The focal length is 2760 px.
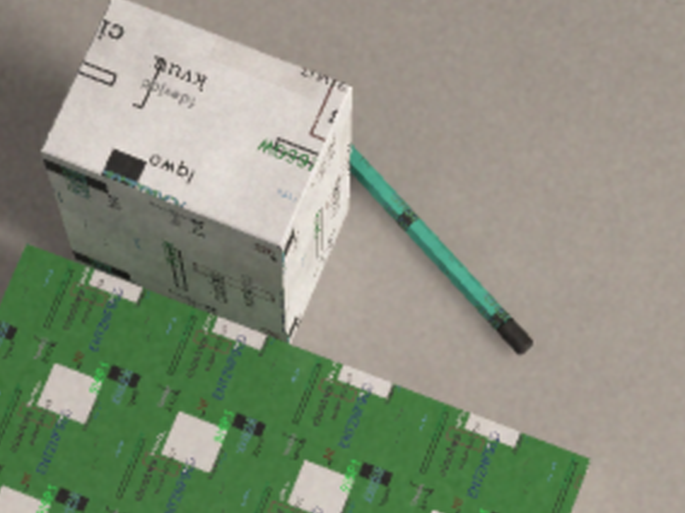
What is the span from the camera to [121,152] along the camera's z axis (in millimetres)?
994

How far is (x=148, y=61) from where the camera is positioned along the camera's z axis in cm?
100.3

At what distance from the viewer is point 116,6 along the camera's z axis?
1.009 m

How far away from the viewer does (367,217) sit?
114.9 cm

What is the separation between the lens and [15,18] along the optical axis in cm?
117.3
